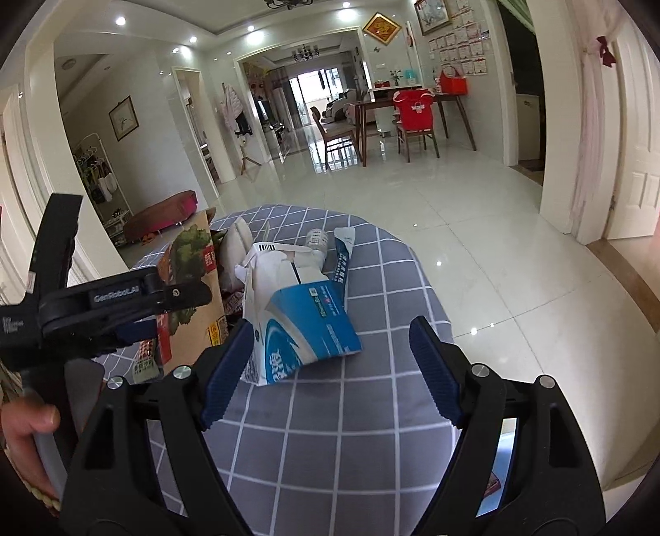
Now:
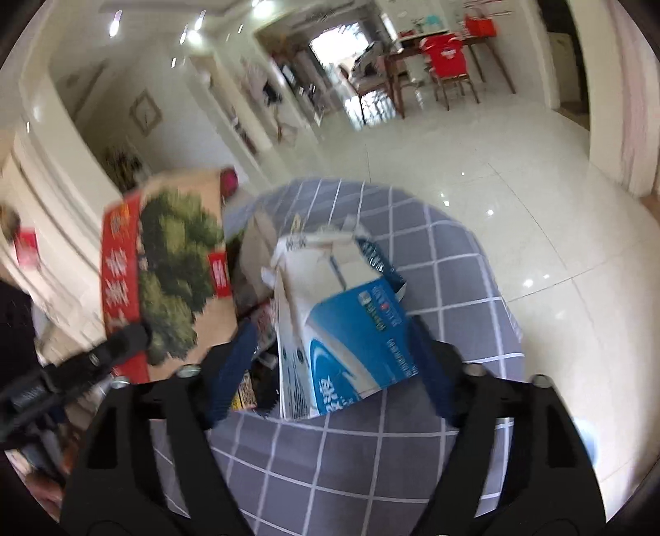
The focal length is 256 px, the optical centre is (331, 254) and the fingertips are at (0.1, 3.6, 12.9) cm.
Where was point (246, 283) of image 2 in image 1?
[223, 273]
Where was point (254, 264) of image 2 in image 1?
[231, 259]
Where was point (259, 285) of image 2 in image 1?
[233, 277]
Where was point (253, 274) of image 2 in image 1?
[229, 267]
